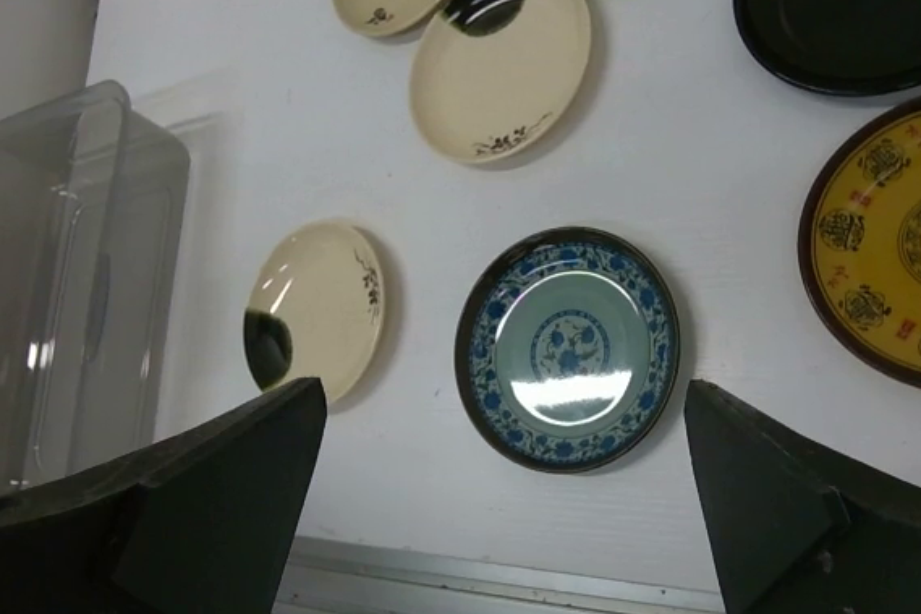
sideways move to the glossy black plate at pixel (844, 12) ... 18.0cm right
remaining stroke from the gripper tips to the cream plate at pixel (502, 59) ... 36.4cm
